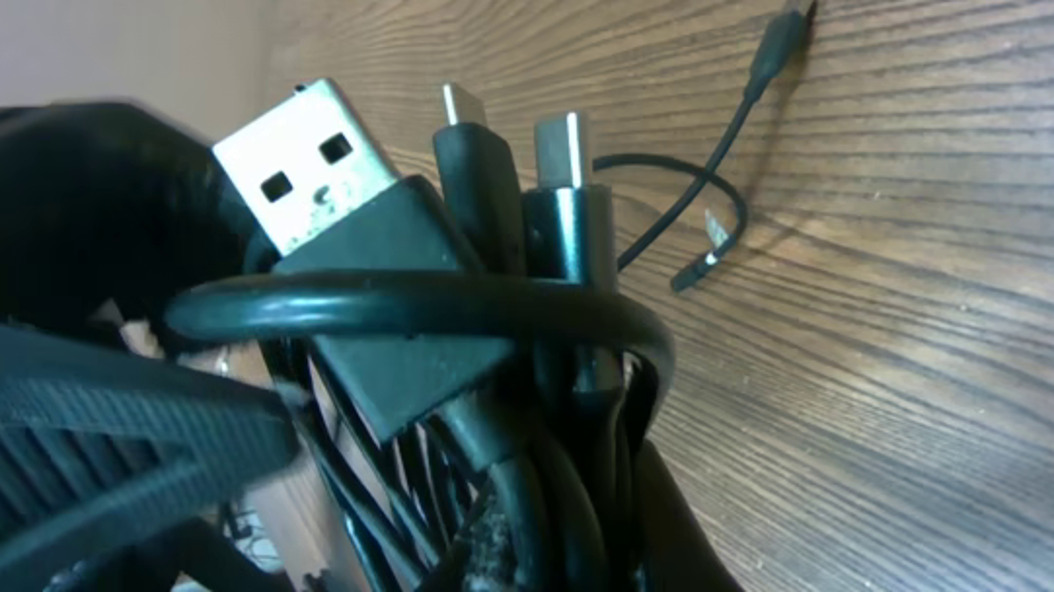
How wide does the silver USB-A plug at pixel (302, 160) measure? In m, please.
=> Best guess: 0.018 meters.
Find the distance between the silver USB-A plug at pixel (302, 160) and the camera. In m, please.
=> Maybe 0.086 meters.
